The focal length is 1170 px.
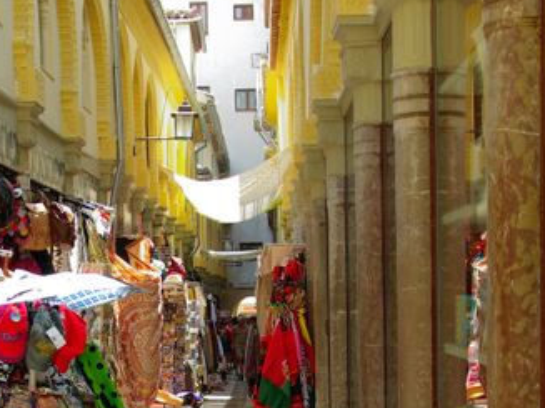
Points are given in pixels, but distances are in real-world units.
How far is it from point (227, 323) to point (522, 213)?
94.3 feet

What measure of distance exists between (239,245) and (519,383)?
4661 cm

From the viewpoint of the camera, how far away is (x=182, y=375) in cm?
1495

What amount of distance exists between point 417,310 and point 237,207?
1424cm

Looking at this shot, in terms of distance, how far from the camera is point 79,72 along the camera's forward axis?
618 inches

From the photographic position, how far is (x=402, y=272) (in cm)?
590

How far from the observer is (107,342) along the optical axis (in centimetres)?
1016

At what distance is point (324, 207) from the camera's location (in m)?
13.9

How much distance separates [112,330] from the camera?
34.1 feet

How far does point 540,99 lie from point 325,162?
32.6 feet

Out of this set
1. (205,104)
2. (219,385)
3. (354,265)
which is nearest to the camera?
(354,265)

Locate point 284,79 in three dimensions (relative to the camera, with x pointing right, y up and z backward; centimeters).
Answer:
(20, 226, -2149)

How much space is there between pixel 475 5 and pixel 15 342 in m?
3.57

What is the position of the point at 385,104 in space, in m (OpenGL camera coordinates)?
(0.79, 0.69, -8.30)

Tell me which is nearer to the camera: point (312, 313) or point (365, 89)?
point (365, 89)

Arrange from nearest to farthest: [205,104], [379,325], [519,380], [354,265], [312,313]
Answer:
[519,380], [379,325], [354,265], [312,313], [205,104]

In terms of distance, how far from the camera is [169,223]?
2684 cm

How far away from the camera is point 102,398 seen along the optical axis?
8084 millimetres

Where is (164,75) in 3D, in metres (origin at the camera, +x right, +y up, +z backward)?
(-2.54, 3.01, -27.56)

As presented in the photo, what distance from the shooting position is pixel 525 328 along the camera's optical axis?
336 centimetres

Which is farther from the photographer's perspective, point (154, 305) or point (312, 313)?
point (312, 313)

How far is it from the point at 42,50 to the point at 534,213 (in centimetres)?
1118

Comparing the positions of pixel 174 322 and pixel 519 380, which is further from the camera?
pixel 174 322
